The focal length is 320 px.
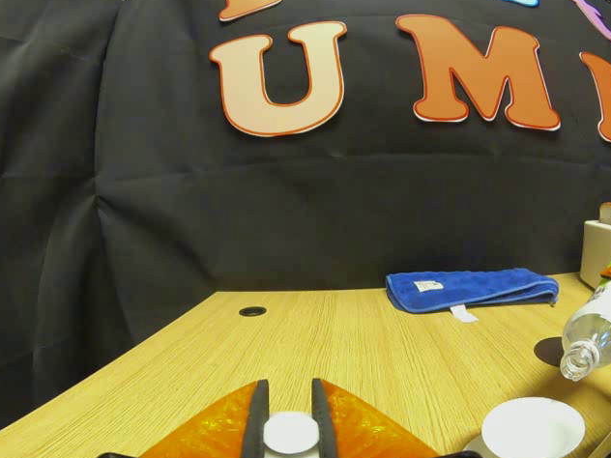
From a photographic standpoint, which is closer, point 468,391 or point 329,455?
point 329,455

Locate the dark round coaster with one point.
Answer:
[548,351]

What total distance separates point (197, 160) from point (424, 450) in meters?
0.683

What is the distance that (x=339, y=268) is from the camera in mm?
669

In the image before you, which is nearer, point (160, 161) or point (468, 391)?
point (468, 391)

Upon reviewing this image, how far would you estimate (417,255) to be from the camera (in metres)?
0.630

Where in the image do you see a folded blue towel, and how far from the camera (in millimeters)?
(471, 289), 536 millimeters

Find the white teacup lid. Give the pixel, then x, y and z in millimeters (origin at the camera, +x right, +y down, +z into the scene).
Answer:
[290, 437], at (-4, 86, 89)

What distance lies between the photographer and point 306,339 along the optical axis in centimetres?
44.1

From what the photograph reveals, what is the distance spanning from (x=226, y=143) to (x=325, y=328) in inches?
18.56

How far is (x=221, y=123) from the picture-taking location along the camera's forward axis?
2.055 ft

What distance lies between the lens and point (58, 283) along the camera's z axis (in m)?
0.471

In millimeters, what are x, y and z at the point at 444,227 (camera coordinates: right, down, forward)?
(290, -8, 602)

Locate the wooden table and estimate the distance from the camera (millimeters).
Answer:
(363, 355), 380 millimeters

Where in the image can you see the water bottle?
(596,328)

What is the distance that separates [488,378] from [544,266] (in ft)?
1.519

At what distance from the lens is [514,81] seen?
482 mm

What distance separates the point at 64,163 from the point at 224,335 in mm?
527

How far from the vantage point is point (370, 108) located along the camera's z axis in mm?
587

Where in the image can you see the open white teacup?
(533, 427)

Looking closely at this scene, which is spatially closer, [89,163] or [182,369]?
[182,369]

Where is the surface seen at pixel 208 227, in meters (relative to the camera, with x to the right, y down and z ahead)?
(-0.220, -0.006, 0.677)

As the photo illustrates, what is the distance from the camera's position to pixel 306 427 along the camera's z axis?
0.095m
